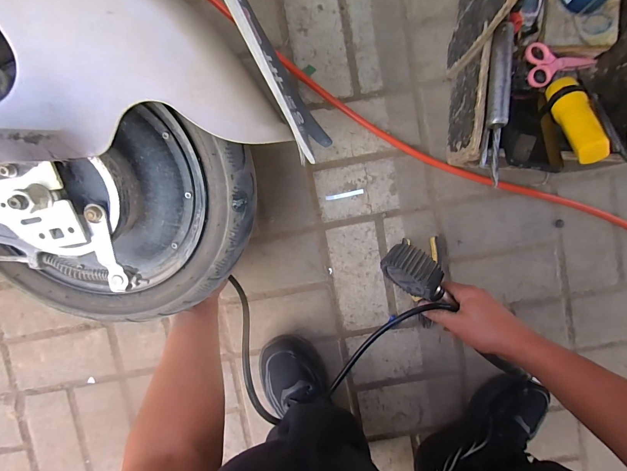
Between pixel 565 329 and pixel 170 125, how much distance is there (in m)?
0.676

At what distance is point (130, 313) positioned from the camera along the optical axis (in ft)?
1.290

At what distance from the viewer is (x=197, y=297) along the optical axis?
1.269 ft

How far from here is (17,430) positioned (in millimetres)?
554

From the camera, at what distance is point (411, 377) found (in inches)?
20.53

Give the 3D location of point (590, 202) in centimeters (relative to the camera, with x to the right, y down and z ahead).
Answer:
(46.9, -5.5, 49.8)

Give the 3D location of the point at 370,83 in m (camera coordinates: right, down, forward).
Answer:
(0.095, -0.250, 0.503)

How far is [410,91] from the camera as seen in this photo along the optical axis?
1.633 feet

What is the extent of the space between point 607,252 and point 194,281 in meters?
0.651

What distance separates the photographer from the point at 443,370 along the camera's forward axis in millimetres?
519

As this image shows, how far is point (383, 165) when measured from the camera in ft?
1.657

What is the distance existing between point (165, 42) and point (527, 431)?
68.8 centimetres

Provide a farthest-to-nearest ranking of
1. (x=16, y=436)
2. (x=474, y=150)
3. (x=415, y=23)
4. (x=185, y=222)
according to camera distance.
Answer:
(x=16, y=436)
(x=415, y=23)
(x=474, y=150)
(x=185, y=222)

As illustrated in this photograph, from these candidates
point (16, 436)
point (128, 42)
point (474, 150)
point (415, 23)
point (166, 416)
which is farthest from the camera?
point (16, 436)

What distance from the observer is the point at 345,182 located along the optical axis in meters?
0.510

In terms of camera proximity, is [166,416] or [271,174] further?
[271,174]

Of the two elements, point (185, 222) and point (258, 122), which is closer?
point (258, 122)

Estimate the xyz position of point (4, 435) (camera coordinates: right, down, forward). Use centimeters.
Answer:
(-57.1, 37.0, 56.1)

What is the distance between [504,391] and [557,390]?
20.8 cm

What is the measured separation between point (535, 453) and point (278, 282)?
0.565 metres

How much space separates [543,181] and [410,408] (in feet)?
1.487

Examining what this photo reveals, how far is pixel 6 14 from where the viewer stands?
26.0 centimetres

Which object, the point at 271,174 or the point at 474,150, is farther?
the point at 271,174
